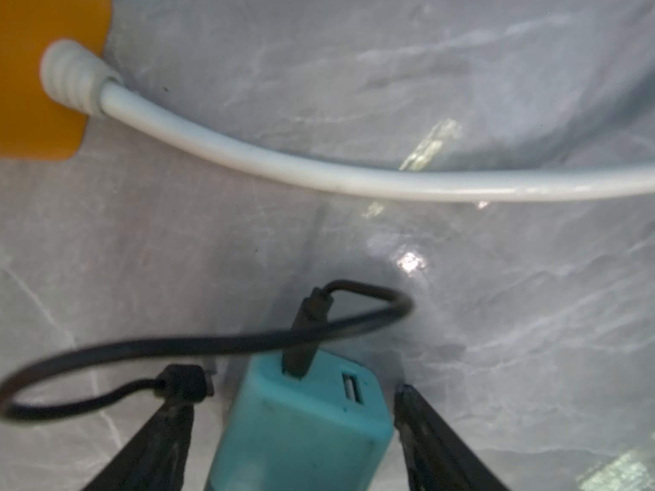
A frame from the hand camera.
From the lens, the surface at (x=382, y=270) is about 0.09 m away.
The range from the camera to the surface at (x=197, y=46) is 0.07 m.
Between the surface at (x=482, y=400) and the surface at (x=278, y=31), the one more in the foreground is the surface at (x=278, y=31).
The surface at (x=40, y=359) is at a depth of 0.09 m.
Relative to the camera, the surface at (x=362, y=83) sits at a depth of 0.08 m.
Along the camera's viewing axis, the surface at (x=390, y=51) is 0.08 m out.
